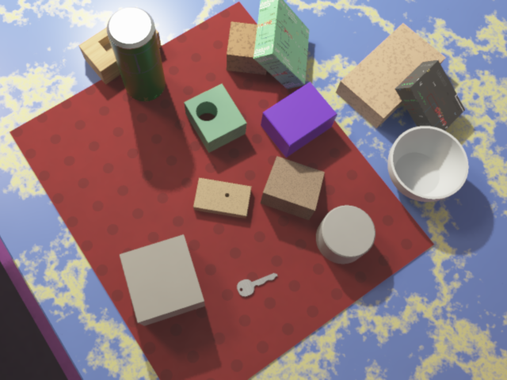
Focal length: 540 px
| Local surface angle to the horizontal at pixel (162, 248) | 0 deg |
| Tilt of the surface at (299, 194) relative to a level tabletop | 34 deg |
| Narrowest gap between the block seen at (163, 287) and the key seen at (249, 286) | 4.2 centimeters |
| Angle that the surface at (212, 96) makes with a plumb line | 90 deg |
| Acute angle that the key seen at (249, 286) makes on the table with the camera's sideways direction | 23 deg |
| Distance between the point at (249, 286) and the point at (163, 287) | 10.8 centimeters |
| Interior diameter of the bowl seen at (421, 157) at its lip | 8.6 centimeters |
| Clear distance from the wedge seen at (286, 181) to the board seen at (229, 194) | 1.4 centimeters |
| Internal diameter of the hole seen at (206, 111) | 2.7 centimeters |
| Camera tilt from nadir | 18 deg |
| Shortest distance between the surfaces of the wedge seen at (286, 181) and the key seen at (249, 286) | 7.7 centimeters |
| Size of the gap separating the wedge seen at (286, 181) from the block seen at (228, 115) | 5.0 centimeters |
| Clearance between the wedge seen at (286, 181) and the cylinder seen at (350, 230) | 1.4 centimeters |
